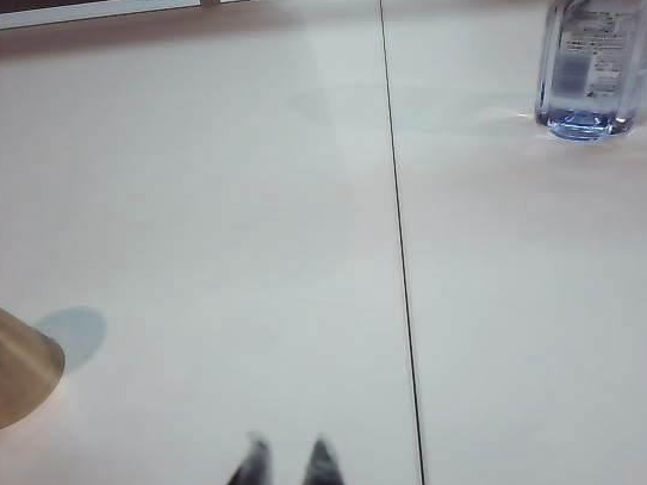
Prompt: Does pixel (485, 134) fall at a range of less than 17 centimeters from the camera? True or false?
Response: False

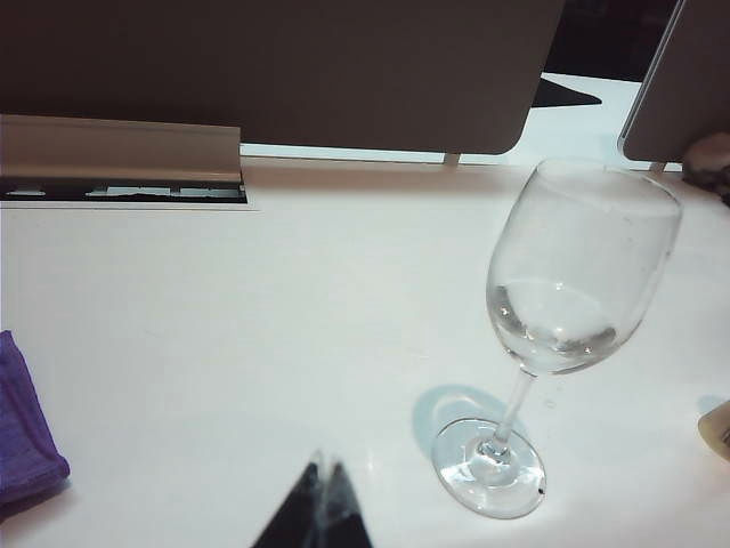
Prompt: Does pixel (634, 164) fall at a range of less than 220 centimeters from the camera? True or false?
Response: True

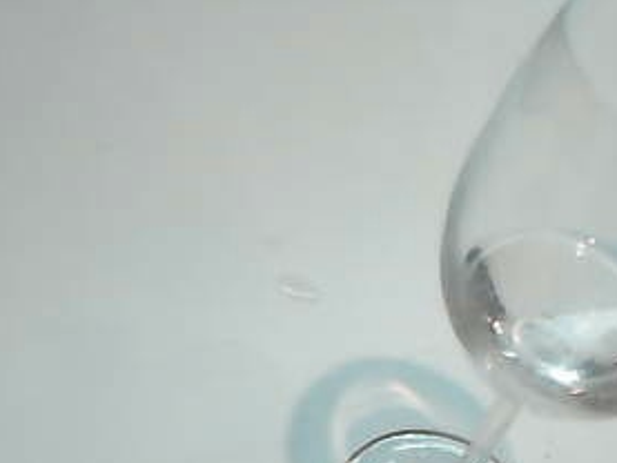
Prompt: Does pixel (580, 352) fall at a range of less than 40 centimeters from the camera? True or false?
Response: True

